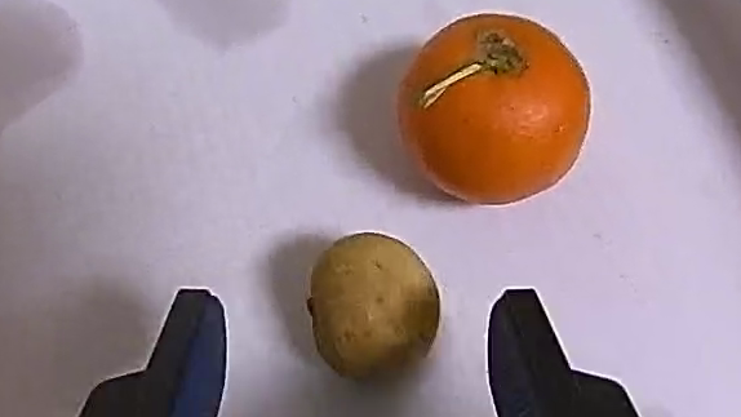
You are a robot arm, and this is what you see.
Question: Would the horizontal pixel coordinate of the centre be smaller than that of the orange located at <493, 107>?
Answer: yes

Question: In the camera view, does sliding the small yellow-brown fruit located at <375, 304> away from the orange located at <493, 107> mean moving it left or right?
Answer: left

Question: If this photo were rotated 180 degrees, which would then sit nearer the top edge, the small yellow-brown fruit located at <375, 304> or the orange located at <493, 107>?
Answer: the small yellow-brown fruit

